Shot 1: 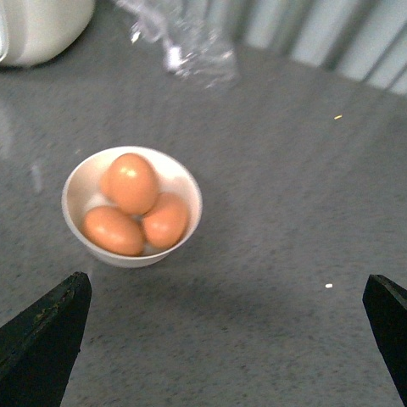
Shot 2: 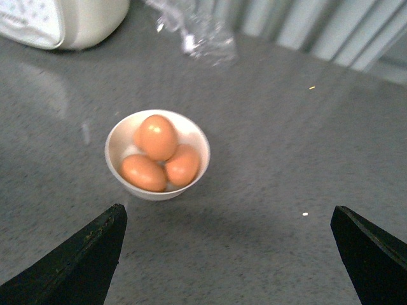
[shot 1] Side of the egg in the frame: left.
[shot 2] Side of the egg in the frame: left.
